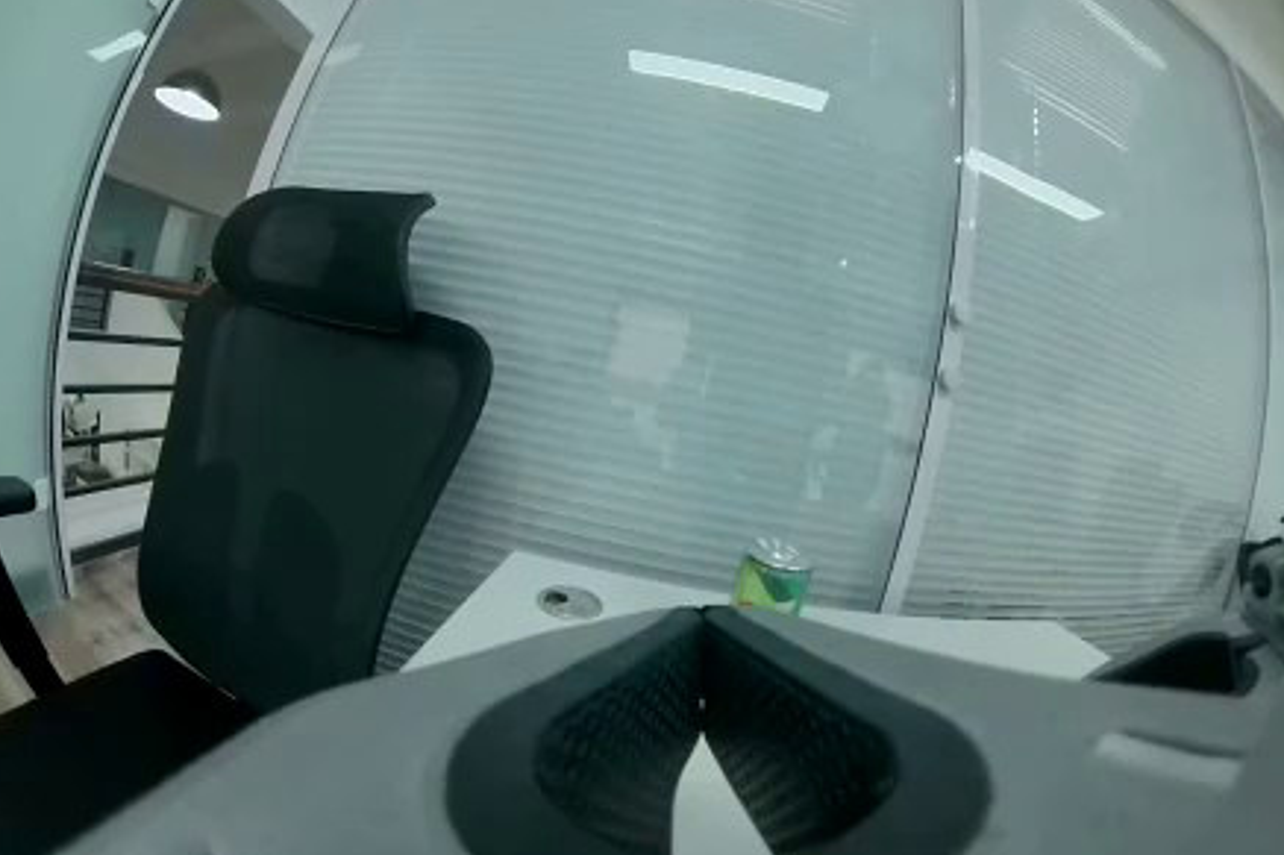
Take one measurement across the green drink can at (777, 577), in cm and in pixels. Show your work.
True size ~ 6.1 cm
Edges: (739, 568), (807, 585)
Size in the image = sqrt((807 - 739)**2 + (585 - 568)**2) = 70 px
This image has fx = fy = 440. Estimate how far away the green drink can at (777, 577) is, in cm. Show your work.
Distance = focal length * true size / size in the image = 440 * 6.1 / 70 = 38.3 cm
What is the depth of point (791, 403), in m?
0.585
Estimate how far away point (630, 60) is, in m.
0.553
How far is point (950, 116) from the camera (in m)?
0.587
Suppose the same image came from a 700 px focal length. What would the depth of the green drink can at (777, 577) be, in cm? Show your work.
Distance = focal length * true size / size in the image = 700 * 6.1 / 70 = 61.0 cm
